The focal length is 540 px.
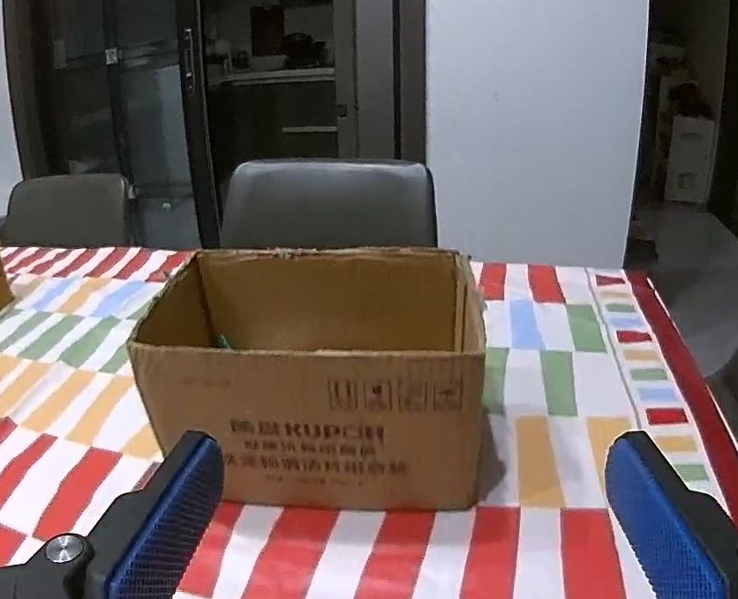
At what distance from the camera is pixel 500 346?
584 millimetres

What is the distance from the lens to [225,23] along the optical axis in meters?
3.553

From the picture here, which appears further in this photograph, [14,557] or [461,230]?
[461,230]

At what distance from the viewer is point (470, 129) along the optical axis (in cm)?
141.4

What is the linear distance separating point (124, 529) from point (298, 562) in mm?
307

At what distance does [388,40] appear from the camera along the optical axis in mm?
1492

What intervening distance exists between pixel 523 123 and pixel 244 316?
1.148m

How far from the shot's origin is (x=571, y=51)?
49.28 inches

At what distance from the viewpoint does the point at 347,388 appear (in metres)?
0.328

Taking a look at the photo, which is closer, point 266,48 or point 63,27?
point 63,27

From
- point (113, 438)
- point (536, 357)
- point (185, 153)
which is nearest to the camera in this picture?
point (113, 438)

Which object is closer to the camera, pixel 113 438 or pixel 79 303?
pixel 113 438

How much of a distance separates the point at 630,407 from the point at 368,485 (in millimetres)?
271

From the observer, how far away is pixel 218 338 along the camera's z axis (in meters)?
0.494

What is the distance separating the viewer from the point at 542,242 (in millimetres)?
1525

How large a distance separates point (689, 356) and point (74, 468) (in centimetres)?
64.2

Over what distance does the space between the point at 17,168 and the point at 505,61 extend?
6.047 feet

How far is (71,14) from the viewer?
1.593 metres

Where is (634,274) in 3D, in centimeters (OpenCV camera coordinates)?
(38.1, -3.4, 71.9)

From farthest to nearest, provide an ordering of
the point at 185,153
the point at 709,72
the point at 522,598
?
1. the point at 709,72
2. the point at 185,153
3. the point at 522,598

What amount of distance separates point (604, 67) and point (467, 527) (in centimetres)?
129.7

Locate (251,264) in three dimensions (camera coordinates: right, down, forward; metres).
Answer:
(-0.100, -0.029, 0.455)

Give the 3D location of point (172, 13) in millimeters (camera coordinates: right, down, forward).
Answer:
(-666, -929, 1536)
